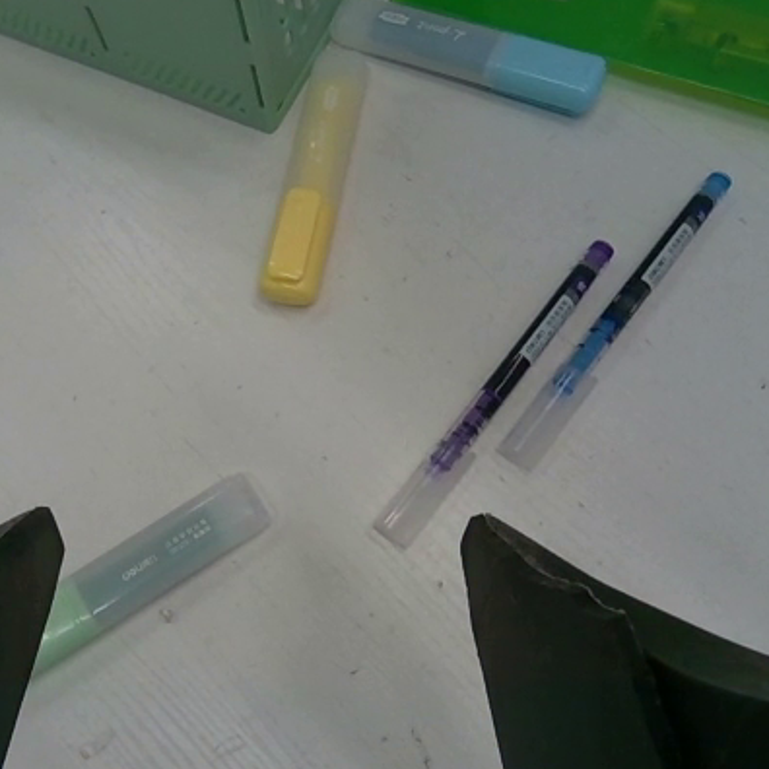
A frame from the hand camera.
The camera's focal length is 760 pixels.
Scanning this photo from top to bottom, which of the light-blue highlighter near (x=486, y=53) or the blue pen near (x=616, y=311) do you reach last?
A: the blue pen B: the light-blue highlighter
A
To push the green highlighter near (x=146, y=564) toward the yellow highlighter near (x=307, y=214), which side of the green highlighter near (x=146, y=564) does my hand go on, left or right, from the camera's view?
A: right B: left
B
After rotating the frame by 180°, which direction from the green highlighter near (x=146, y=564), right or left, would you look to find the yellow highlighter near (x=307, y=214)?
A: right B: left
B
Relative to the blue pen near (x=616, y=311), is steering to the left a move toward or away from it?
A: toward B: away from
B
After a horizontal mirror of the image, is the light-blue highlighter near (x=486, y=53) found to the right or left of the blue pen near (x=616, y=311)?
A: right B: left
A
